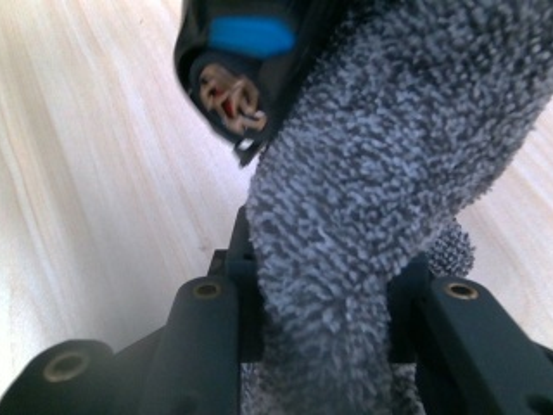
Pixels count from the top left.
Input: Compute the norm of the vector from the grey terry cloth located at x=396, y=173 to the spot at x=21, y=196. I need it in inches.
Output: Looks like 7 inches.
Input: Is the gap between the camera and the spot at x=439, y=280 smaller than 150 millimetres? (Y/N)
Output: Y
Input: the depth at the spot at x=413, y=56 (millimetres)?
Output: Approximately 62 millimetres.
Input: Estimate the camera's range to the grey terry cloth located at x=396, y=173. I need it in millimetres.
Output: The grey terry cloth located at x=396, y=173 sits about 66 millimetres away.
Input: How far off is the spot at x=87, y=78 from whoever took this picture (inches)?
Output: 8 inches, roughly.
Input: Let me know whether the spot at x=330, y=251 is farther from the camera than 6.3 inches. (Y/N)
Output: N
